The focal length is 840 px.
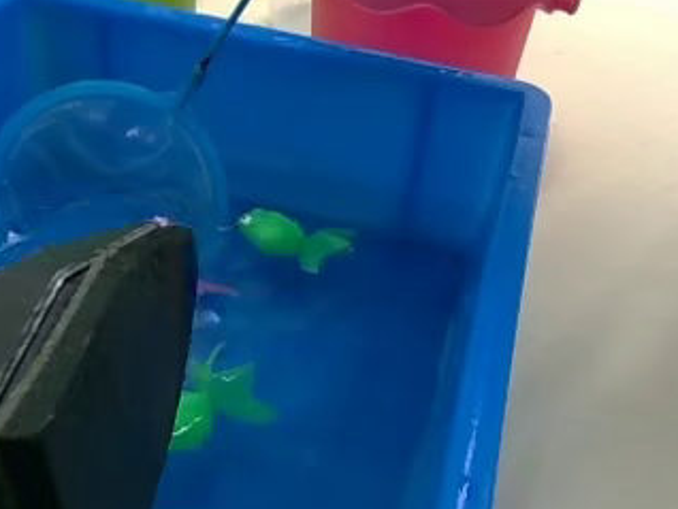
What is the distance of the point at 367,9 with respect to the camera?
31.4cm

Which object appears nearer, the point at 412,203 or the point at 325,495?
the point at 325,495

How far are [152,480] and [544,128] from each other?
0.657 ft

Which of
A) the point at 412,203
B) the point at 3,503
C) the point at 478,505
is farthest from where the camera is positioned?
the point at 412,203

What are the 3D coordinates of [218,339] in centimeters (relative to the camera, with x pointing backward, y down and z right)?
(-26.0, 2.6, -3.7)

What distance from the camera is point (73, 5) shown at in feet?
0.96

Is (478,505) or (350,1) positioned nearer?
(478,505)

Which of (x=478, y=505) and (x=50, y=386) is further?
(x=478, y=505)

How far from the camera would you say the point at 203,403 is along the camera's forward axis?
22.7cm

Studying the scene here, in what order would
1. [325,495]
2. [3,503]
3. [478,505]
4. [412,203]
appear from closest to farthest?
[3,503] → [478,505] → [325,495] → [412,203]

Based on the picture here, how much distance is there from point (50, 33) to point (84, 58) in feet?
0.04

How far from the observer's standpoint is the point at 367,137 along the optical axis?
28.5cm

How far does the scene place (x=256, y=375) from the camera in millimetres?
248

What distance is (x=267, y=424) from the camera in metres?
0.23

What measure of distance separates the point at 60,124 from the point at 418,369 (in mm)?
130

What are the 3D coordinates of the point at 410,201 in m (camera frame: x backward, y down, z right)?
(-0.294, -0.019, 0.025)

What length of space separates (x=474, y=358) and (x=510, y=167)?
82 millimetres

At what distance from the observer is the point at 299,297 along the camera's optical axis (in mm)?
279

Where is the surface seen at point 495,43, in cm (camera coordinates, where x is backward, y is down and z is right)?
(-32.3, -8.2, 6.1)

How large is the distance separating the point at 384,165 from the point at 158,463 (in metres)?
0.21

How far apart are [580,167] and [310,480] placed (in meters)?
0.25

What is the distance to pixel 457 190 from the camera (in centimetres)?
28.7

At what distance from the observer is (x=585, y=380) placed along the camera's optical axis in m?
0.28
